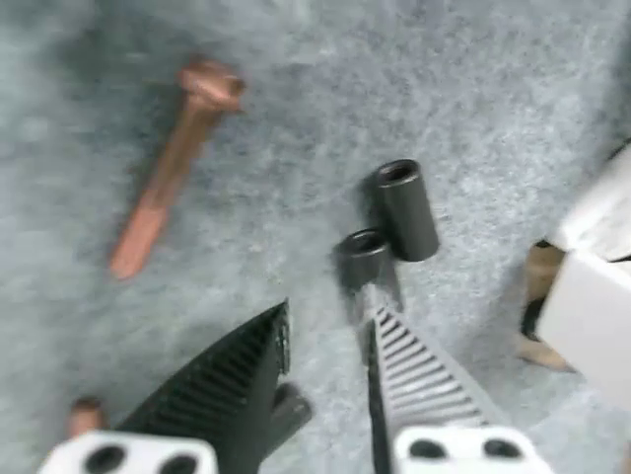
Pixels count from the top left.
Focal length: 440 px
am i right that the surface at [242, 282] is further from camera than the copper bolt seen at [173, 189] yes
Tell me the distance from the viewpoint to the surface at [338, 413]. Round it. 22cm
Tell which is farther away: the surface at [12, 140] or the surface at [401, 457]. the surface at [12, 140]
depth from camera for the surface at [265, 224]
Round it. 16cm
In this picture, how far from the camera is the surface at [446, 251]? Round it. 18cm
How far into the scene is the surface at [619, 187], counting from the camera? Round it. 18cm
